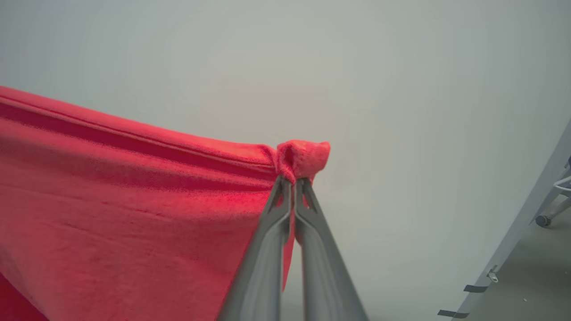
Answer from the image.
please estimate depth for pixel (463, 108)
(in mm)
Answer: 310
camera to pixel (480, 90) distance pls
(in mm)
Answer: 297
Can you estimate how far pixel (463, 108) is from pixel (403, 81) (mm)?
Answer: 96
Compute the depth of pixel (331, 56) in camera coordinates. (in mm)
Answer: 320
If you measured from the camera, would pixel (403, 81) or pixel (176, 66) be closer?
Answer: pixel (403, 81)
